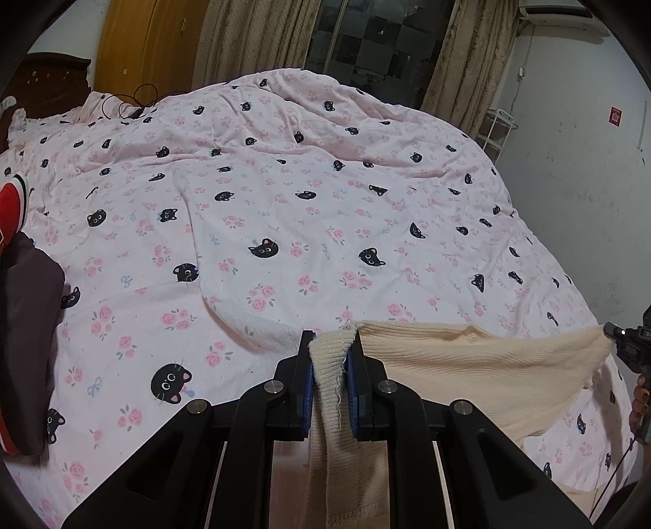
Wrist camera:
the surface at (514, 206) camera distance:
55.7 inches
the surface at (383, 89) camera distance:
64.7 inches
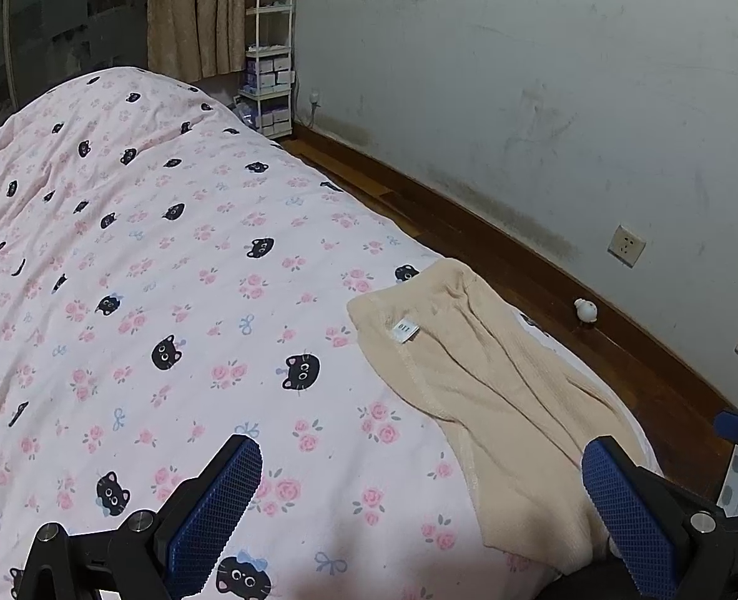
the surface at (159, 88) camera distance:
26.0 inches
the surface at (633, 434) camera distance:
9.6 inches
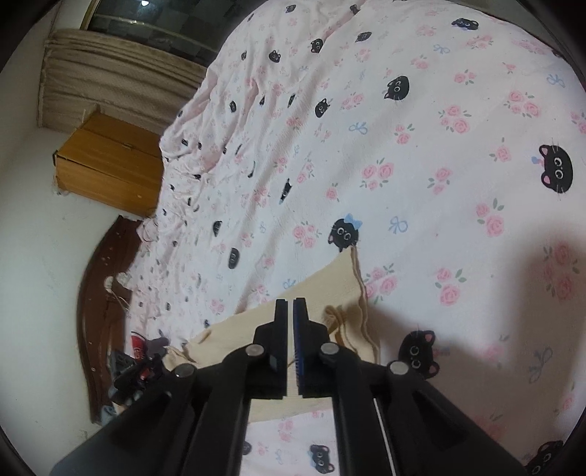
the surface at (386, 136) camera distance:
6.5 inches
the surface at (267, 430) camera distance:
7.2 inches
